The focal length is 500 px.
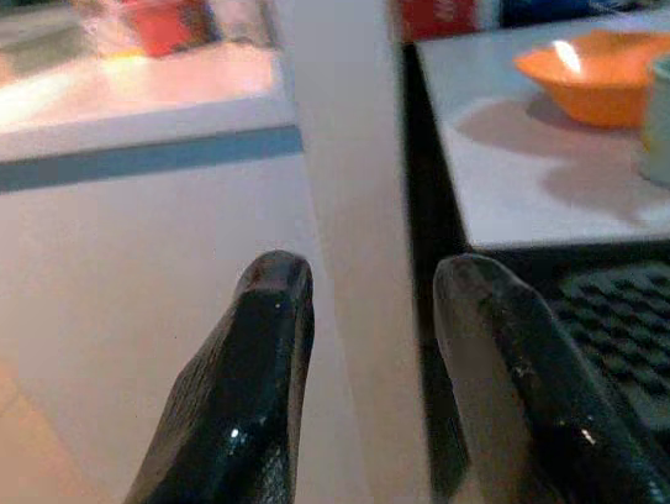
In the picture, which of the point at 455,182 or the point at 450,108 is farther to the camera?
the point at 450,108

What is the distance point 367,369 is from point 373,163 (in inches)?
12.45

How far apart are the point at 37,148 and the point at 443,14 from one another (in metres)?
0.73

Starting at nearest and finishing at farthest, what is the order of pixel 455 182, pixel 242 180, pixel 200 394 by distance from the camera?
pixel 200 394
pixel 455 182
pixel 242 180

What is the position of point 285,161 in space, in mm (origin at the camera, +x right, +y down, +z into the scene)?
(-52, -95, 524)

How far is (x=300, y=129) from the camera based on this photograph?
0.50m

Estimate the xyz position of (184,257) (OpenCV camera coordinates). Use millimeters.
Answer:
(-188, 7, 624)

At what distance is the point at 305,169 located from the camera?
20.77 inches

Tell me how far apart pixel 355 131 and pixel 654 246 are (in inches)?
10.78

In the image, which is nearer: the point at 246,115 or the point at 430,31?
the point at 246,115

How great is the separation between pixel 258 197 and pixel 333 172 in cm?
9.4

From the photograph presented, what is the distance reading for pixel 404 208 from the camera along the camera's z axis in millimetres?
536

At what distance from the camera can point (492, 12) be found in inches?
36.73

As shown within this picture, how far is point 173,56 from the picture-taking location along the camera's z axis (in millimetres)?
814

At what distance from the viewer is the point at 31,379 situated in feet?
2.74

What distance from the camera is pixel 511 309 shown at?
74mm

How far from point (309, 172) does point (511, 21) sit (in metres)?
0.69

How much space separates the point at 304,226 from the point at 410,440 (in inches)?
16.33

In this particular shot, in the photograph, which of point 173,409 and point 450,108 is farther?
point 450,108

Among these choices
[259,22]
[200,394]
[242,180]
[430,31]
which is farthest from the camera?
[430,31]

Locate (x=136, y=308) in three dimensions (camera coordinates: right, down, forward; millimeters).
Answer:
(-274, 77, 692)

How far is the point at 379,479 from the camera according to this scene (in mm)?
866

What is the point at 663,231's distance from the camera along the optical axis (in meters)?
0.34
